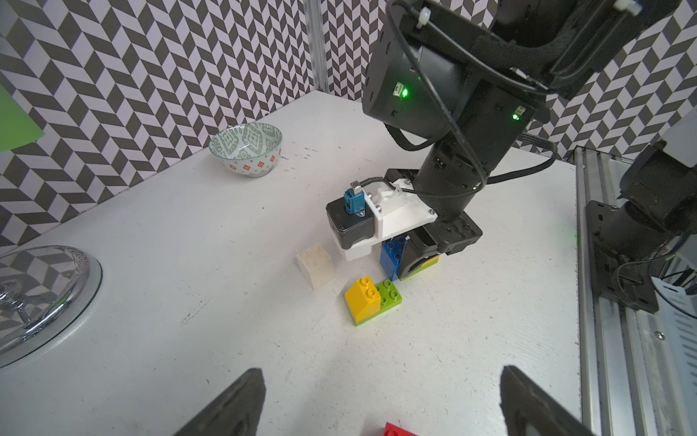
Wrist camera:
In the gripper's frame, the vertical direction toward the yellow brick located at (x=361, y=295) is down.
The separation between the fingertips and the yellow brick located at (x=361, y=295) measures 0.17 m.
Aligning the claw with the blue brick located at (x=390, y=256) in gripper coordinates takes 0.03 m to the right and 0.07 m down.
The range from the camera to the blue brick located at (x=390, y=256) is 0.29 m.
